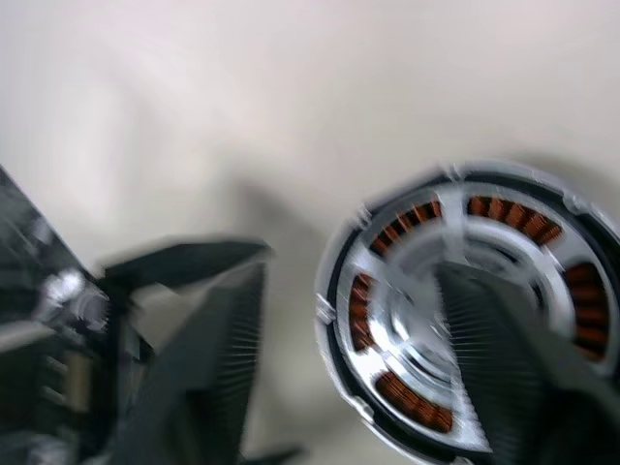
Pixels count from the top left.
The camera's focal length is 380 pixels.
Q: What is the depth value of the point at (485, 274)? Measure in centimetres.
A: I'd say 8.6 cm.
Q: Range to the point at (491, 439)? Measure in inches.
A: About 2.9 in from the camera.
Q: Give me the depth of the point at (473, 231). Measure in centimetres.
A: Around 10.7 cm.
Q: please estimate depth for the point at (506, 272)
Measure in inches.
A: Maybe 4.1 in.
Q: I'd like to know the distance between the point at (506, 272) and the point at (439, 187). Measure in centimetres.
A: roughly 3.0 cm
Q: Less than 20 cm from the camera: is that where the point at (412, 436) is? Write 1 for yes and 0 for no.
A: 1
